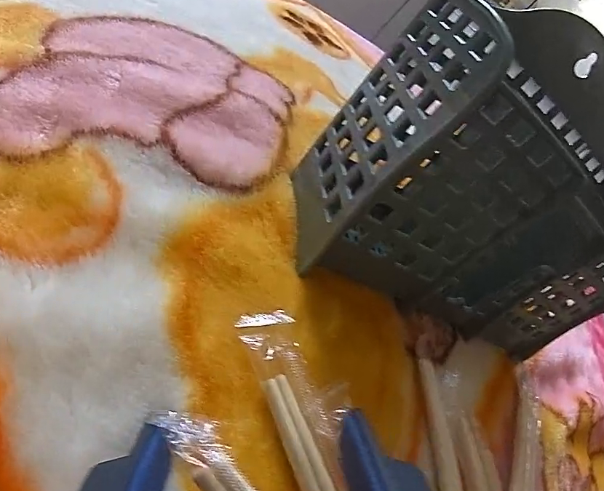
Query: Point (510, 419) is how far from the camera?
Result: 8.5 inches.
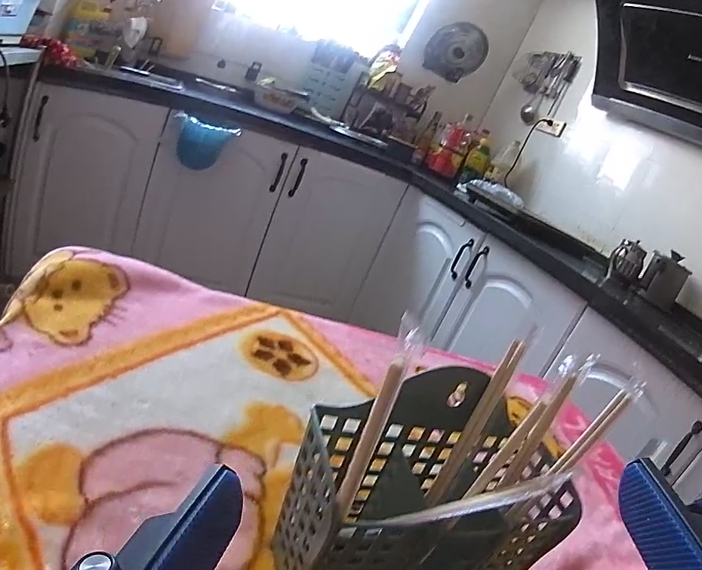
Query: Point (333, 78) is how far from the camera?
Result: 71.9 inches.
